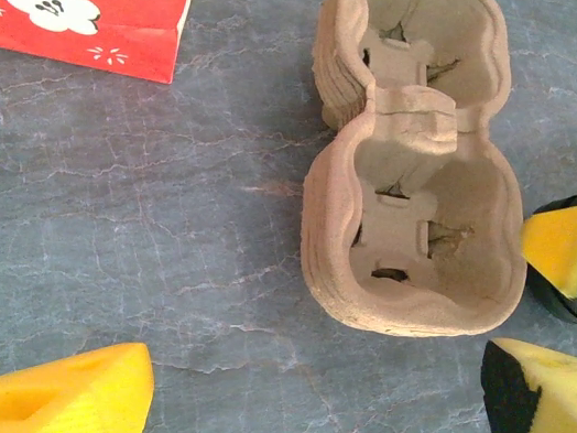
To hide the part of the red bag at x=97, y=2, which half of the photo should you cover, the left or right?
Left

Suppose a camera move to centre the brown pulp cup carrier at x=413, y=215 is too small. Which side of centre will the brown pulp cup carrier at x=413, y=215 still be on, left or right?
Right

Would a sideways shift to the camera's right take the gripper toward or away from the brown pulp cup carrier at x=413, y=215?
Toward

